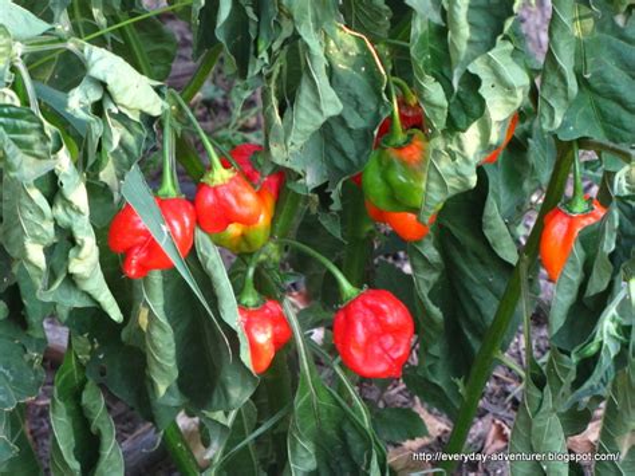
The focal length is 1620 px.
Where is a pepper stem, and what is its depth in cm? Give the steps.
Position in the image: (209, 149)
Edges: (173, 90), (224, 183)
Apparent span = √((224 − 173)² + (183 − 90)²) = 106 px
Real span ≈ 4.9 cm
Depth = focal length × real span / apparent span = 1620 × 4.9 / 106 = 74.9 cm
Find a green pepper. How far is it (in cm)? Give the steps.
Position in the image: (397, 173)
Edges: (383, 209), (414, 129)
Apparent span = √((414 − 383)² + (209 − 129)²) = 86 px
Real span ≈ 4.0 cm
Depth = focal length × real span / apparent span = 1620 × 4.0 / 86 = 75.3 cm
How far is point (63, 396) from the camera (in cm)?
81.7
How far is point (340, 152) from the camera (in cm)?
72.4
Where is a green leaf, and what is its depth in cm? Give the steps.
Position in the image: (456, 296)
Edges: (440, 406), (482, 173)
Apparent span = √((482 − 440)² + (406 − 173)²) = 237 px
Real span ≈ 12.5 cm
Depth = focal length × real span / apparent span = 1620 × 12.5 / 237 = 85.4 cm
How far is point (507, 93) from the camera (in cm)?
67.5
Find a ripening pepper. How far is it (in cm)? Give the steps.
Position in the image: (267, 211)
Edges: (244, 252), (260, 146)
Apparent span = √((260 − 244)² + (252 − 146)²) = 107 px
Real span ≈ 5.3 cm
Depth = focal length × real span / apparent span = 1620 × 5.3 / 107 = 80.2 cm
